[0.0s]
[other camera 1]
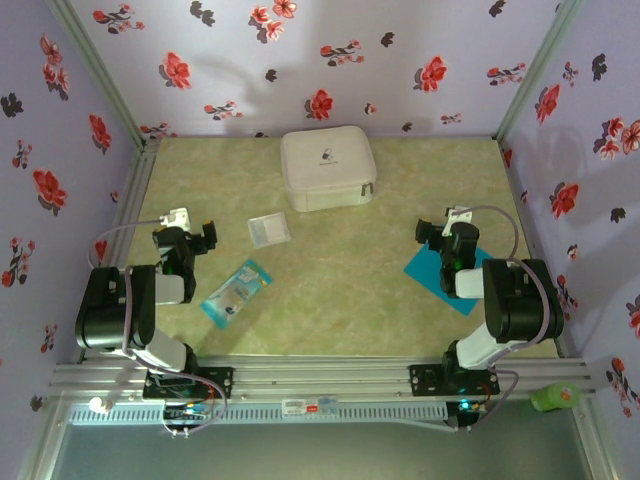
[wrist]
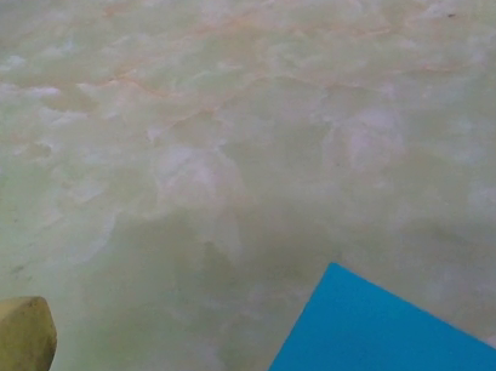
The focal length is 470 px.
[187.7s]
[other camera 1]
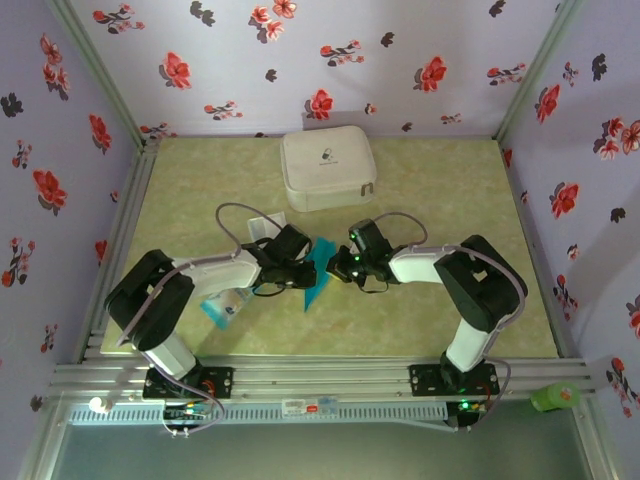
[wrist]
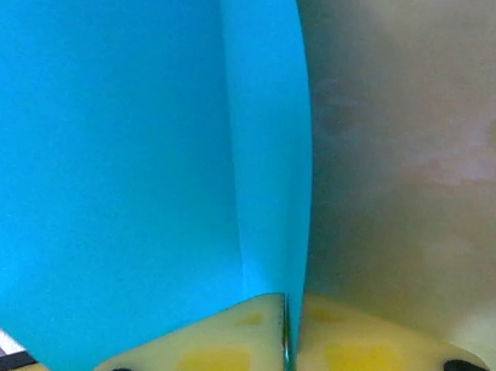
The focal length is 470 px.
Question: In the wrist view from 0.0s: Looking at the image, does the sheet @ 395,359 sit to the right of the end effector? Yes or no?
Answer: Yes

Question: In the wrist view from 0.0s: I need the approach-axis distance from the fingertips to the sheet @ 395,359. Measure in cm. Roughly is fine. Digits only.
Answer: 3

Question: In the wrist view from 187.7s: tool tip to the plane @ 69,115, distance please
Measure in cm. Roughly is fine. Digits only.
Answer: 6

